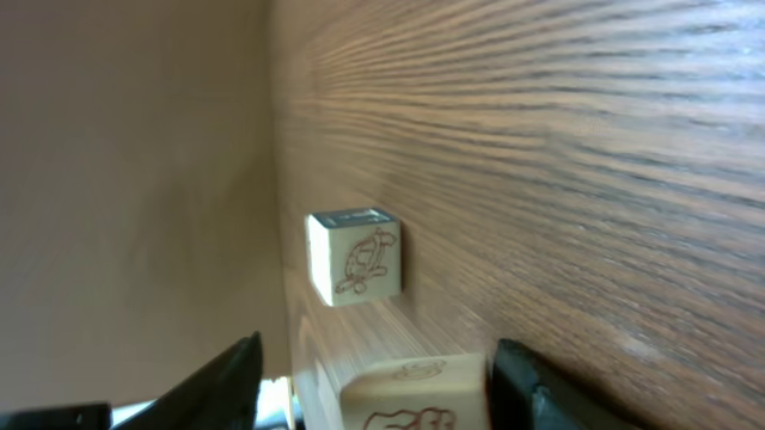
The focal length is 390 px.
In the gripper's own coordinates, how far up or down is the cat cube @ (354, 234) from its approach axis?
Up: 7 millimeters.
What is the lateral distance, with direction, from the gripper tips to the cat cube @ (354, 234)?
Left: 9 millimeters.
I need the approach-axis distance from the fingertips to the cat cube @ (354, 234).
About 51 millimeters.
